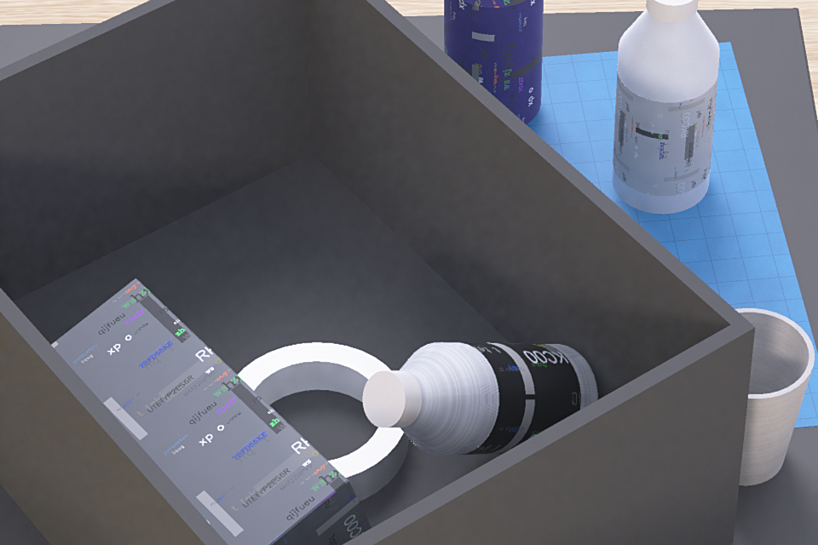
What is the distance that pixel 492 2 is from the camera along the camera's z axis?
174.3cm

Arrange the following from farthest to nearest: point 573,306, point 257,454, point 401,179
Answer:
point 401,179
point 573,306
point 257,454

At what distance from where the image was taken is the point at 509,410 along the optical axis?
1553 millimetres

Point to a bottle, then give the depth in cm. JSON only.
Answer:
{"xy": [665, 108], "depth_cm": 171.0}

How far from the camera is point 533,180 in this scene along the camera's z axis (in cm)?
158.0

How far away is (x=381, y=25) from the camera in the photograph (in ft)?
5.416

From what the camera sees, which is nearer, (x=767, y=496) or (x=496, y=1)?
(x=767, y=496)

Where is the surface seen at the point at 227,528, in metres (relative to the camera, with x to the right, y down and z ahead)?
(-0.092, 0.129, 1.475)

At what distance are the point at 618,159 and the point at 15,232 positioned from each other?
36.5 centimetres

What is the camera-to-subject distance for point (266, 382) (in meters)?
1.647

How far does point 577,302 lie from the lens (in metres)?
1.600

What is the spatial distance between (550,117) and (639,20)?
0.147 meters

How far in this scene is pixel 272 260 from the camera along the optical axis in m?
1.743

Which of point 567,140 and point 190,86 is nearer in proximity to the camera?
point 190,86

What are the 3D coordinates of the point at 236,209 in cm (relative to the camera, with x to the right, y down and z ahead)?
(-10.5, -3.8, 177.4)

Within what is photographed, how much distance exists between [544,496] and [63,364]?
249 millimetres

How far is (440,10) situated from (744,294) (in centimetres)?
122.8

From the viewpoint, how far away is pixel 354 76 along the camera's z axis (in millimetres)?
1709
